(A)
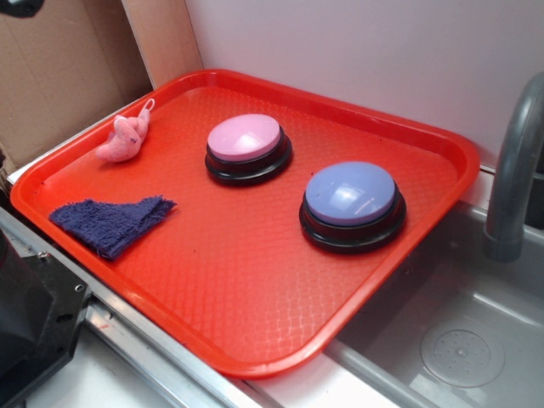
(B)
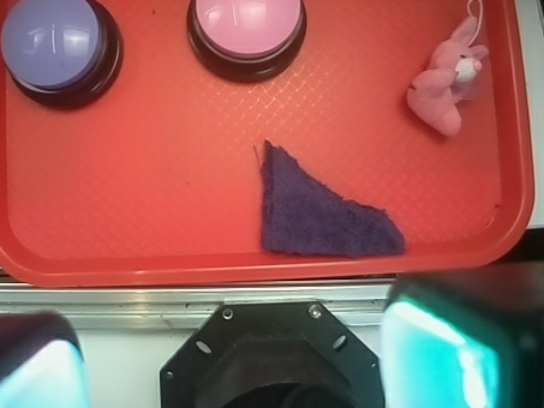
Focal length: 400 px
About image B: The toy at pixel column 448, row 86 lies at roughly 29 cm from the camera.
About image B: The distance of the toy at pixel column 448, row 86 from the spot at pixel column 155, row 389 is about 31 cm.
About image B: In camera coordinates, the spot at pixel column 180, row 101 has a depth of 29 cm.
